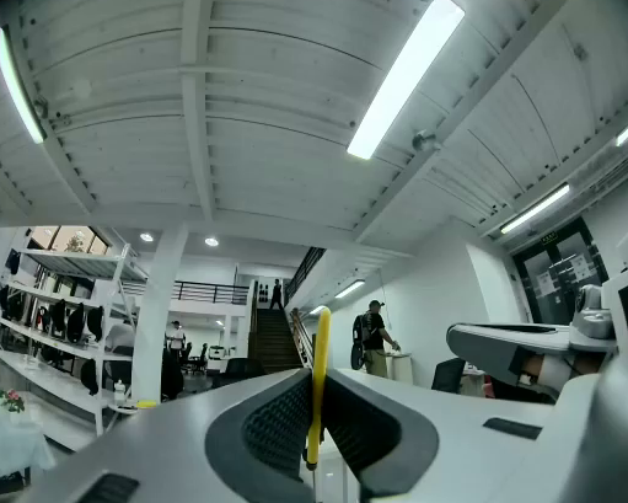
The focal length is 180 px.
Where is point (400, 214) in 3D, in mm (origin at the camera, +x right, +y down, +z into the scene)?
(1199, -540, 2473)

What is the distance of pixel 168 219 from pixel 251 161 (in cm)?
128.1

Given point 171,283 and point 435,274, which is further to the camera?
point 435,274

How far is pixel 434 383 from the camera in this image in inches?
49.96

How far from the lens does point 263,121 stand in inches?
55.25

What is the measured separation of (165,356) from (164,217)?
195.7 cm

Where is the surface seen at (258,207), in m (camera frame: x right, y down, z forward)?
(-0.699, -0.571, 2.321)

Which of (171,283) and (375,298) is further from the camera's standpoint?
(375,298)

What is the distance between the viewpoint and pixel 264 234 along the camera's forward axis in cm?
240.9

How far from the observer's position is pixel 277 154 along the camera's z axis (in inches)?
67.10

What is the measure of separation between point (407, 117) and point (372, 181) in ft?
2.497

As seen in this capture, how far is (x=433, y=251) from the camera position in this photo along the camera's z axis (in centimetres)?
269.9

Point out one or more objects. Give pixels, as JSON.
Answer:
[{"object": "thin yellow strip", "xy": [321, 337]}]

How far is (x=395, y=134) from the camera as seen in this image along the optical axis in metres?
1.500

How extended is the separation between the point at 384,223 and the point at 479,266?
1537mm

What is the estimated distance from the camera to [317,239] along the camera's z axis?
8.466ft

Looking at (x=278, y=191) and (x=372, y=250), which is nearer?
(x=278, y=191)

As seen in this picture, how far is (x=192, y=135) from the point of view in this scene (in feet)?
4.113
